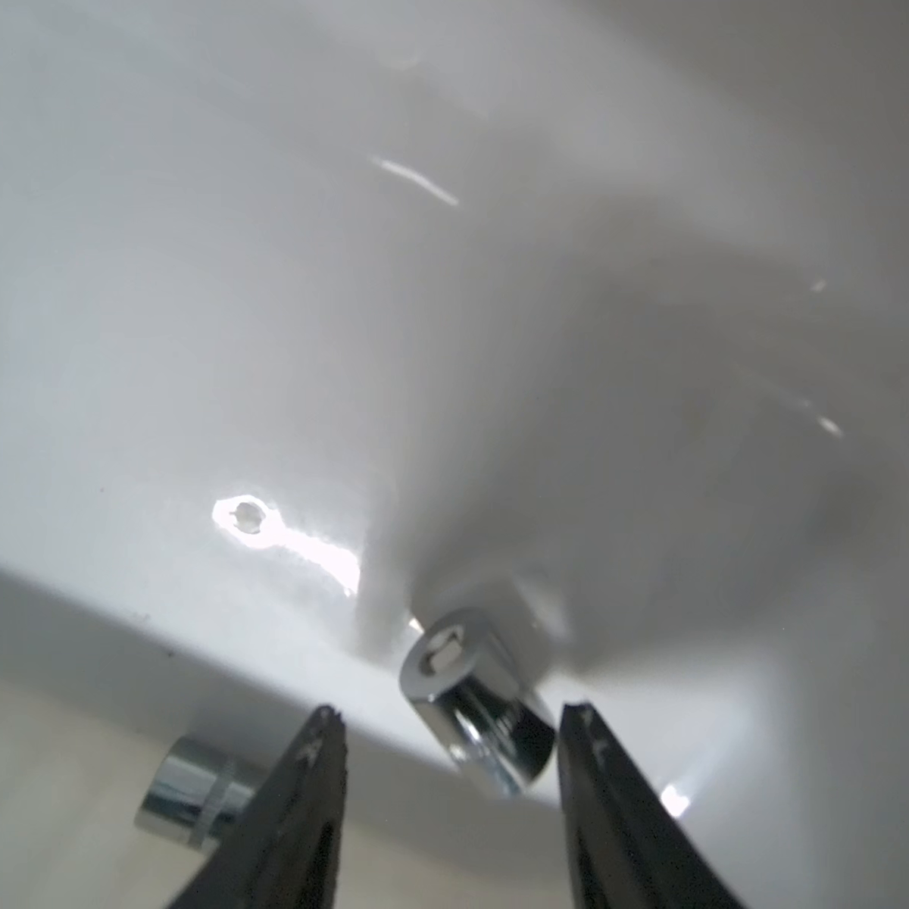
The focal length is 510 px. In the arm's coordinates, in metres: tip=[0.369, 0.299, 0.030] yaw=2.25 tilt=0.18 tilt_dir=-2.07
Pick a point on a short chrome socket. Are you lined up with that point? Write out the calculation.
Short chrome socket: pixel (476, 707)
Going straight down, the gripper lands at: (437, 731)
Gap right in the image ≈ 0.007 m
Gap up in the image ≈ 0.006 m
Image right, in the arm's axes = (cos(yaw), sin(yaw)) = (cos(2.25), sin(2.25)) = (-0.628, 0.778)
Image up, in the arm's axes = (-sin(yaw), cos(yaw)) = (-0.778, -0.628)
Move = gap right · image right + gap up · image up = 0.007 · (-0.628, 0.778) + 0.006 · (-0.778, -0.628) = (-0.009, 0.002) m
Goal = tip + move = (0.369, 0.299) + (-0.009, 0.002) = (0.360, 0.301) m
Length of the move = √((-0.009)² + 0.002²) = 0.009 m
Lined up (within 0.02 m)? 0.009 < 0.02, so yes
